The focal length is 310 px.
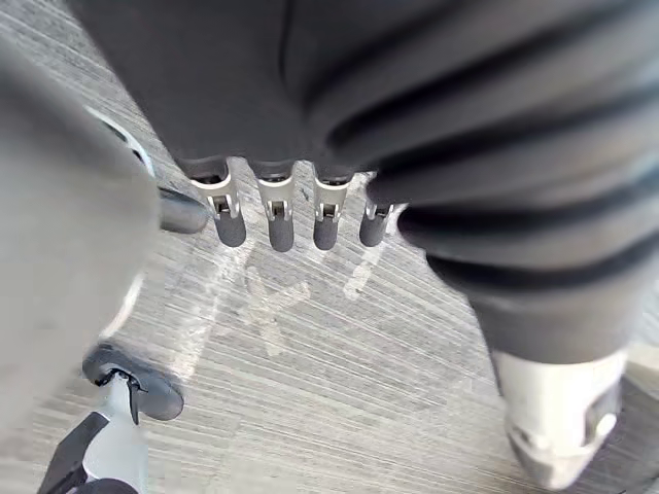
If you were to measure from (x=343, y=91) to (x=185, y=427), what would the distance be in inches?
34.20

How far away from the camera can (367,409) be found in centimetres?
87.1

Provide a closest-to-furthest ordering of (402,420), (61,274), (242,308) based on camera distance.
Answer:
(61,274), (242,308), (402,420)

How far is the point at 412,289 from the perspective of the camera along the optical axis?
2.555 ft

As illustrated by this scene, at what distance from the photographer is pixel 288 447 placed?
83.2 centimetres

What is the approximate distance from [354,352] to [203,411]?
0.381m

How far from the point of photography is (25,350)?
0.453ft

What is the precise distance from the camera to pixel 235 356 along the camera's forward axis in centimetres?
71.0

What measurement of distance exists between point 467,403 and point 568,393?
3.392 ft

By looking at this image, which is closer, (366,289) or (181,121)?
(181,121)

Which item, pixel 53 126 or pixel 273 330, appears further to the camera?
pixel 273 330

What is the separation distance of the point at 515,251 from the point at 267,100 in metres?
0.065

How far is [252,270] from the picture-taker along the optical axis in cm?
65.7

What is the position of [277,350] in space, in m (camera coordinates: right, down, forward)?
(-0.147, 0.225, 0.736)

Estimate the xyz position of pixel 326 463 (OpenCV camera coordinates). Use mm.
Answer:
(-37, 597, 892)

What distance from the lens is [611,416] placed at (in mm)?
97

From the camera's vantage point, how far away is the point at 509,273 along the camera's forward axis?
72mm

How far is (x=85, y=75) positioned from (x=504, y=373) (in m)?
0.681

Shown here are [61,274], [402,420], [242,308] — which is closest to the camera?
[61,274]

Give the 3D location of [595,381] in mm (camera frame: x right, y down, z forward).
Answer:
(71, 35, 87)

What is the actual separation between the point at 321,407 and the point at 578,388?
0.828 metres

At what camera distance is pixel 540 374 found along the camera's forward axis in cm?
8.8

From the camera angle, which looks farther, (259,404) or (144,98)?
(259,404)
